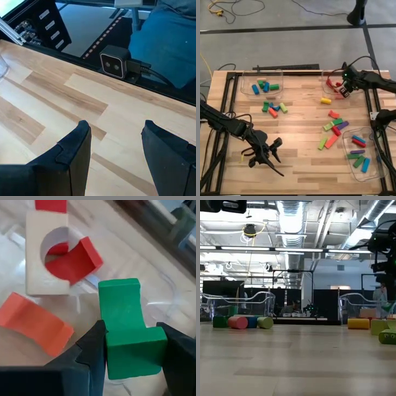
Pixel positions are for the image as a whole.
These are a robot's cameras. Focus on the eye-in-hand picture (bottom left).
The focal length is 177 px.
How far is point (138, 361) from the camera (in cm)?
9.0
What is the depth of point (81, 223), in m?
0.193
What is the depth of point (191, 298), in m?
0.227
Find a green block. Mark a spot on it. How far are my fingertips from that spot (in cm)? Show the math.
Where the fingertips would meet: at (133, 329), depth ≈ 10.9 cm
Green block: at (126, 324), depth ≈ 10.0 cm
Forward = object depth - fingertip depth = 10.0 - 10.9 = -0.9 cm
Right of the fingertips ≈ -0.5 cm
Down from the fingertips ≈ -0.4 cm
Straight-line distance = √(forward² + right² + down²) = √((-0.9)² + (-0.5)² + (-0.4)²) = 1.1 cm
